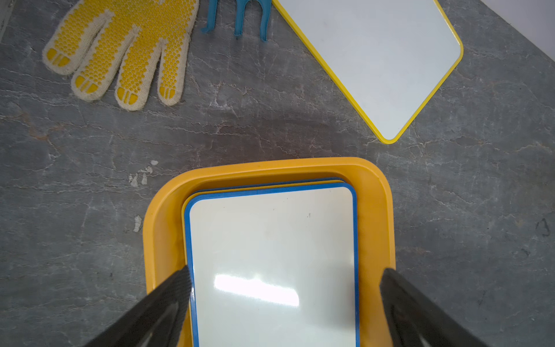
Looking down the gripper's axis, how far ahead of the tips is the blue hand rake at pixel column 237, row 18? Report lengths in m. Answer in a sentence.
For the fingertips to be even with the blue hand rake at pixel column 237, row 18, the arm must advance 0.228 m.
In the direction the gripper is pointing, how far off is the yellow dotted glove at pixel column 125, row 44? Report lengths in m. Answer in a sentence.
In the pointing direction, the distance still to close between the jaws and the yellow dotted glove at pixel column 125, row 44 is 0.182 m.
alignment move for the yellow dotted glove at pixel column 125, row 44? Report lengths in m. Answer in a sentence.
Pointing the fingers straight at the yellow dotted glove at pixel column 125, row 44 calls for a shift of 0.165 m to the left and 0.107 m up.
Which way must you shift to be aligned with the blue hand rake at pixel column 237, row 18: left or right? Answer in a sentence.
To center on the blue hand rake at pixel column 237, row 18, the arm must translate left.
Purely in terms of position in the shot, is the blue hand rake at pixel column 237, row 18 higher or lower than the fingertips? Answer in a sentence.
In the shot, the blue hand rake at pixel column 237, row 18 appears higher than the fingertips.
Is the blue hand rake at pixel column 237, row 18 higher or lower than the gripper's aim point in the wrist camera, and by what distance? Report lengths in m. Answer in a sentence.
In the wrist view, the vertical jog that puts the tool tip in line with the blue hand rake at pixel column 237, row 18 is 0.137 m up.
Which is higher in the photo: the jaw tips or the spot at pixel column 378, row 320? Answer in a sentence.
The jaw tips are higher in the photo.
